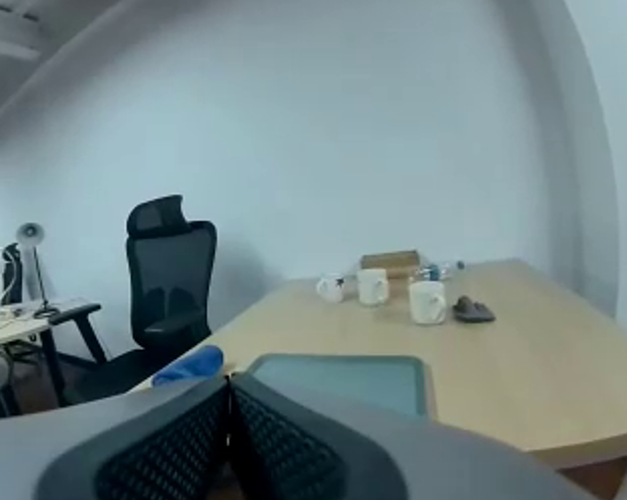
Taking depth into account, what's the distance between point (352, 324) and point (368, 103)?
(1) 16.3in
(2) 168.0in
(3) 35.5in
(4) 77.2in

(3)

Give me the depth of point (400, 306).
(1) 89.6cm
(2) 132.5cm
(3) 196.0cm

(1)

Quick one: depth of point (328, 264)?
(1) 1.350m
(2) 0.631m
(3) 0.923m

(1)

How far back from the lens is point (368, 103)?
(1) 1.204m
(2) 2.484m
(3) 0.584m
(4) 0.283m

(1)

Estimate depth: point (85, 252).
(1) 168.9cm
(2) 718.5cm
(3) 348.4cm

(1)

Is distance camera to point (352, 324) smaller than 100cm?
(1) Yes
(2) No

(1)

